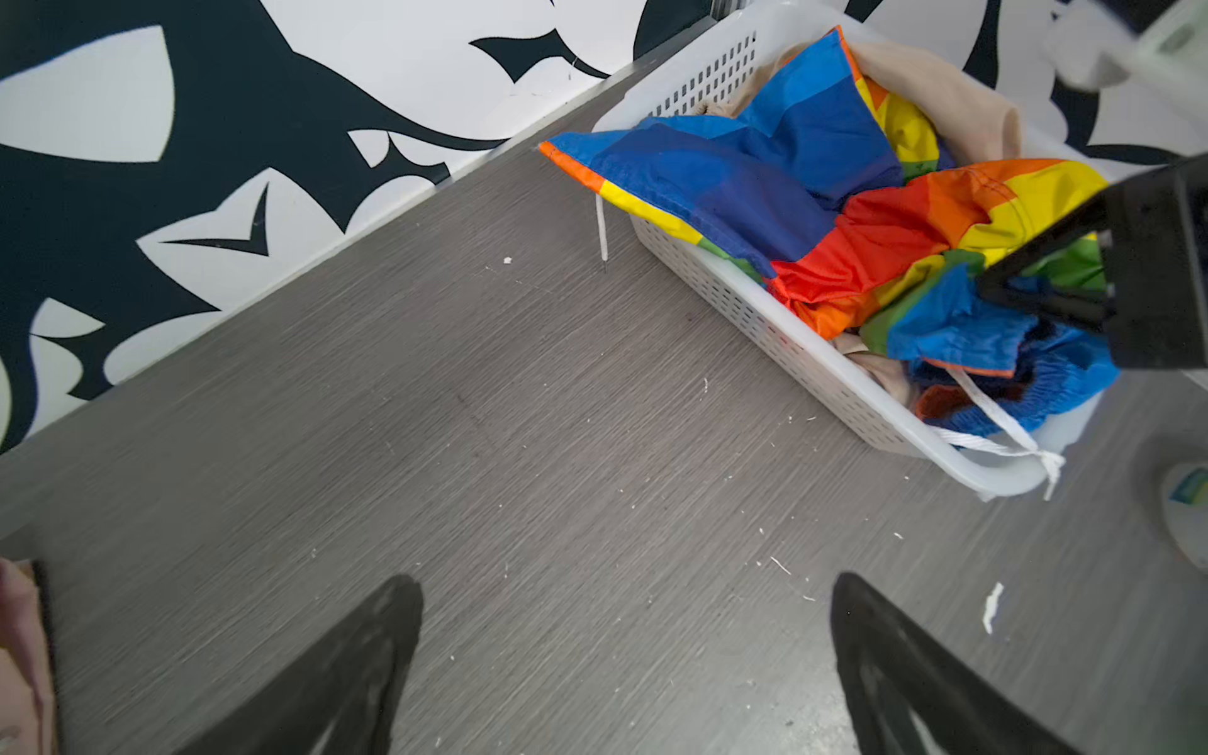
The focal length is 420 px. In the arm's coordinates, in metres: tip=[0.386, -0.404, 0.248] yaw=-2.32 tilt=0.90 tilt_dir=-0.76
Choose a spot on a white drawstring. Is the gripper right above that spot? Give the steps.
White drawstring: pixel (1051, 460)
Where the gripper would land: (611, 584)
Error right in the picture ~ 0.235 m
Error up in the picture ~ 0.055 m
Picture right, in the arm's axes = (cos(yaw), sin(yaw)) = (cos(-2.32), sin(-2.32)) = (-0.681, -0.732)
Picture up, in the arm's axes = (-sin(yaw), cos(yaw)) = (0.732, -0.681)
Move = error right * picture right + error up * picture up = 0.235 * (-0.681, -0.732) + 0.055 * (0.732, -0.681) = (-0.120, -0.209) m
New position = tip + move = (0.386, -0.404) + (-0.120, -0.209) = (0.266, -0.613) m
Length of the move = sqrt((-0.120)**2 + (-0.209)**2) = 0.241 m
Lined up (within 0.02 m)? 0.241 >= 0.02, so no
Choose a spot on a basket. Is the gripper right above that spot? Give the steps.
Basket: pixel (757, 33)
Where the gripper would land: (611, 584)
Error right in the picture ~ 0.129 m
Error up in the picture ~ 0.409 m
Picture right, in the arm's axes = (cos(yaw), sin(yaw)) = (cos(-2.32), sin(-2.32)) = (-0.681, -0.732)
Picture up, in the arm's axes = (-sin(yaw), cos(yaw)) = (0.732, -0.681)
Move = error right * picture right + error up * picture up = 0.129 * (-0.681, -0.732) + 0.409 * (0.732, -0.681) = (0.212, -0.373) m
New position = tip + move = (0.386, -0.404) + (0.212, -0.373) = (0.598, -0.777) m
Length of the move = sqrt(0.212**2 + (-0.373)**2) = 0.429 m
Lined up (within 0.02 m)? 0.429 >= 0.02, so no
